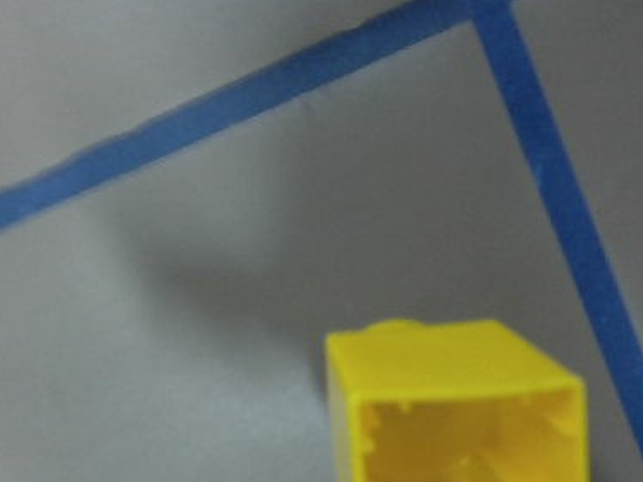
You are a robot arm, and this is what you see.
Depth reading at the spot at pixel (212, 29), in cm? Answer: About 21.8 cm
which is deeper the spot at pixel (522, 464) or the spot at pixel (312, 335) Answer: The spot at pixel (312, 335)
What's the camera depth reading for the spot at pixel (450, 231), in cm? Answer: About 22.1 cm
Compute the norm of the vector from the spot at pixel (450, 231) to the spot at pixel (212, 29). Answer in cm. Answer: About 8.6 cm
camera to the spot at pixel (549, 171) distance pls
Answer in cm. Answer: About 21.8 cm
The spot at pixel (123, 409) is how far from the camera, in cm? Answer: About 23.2 cm
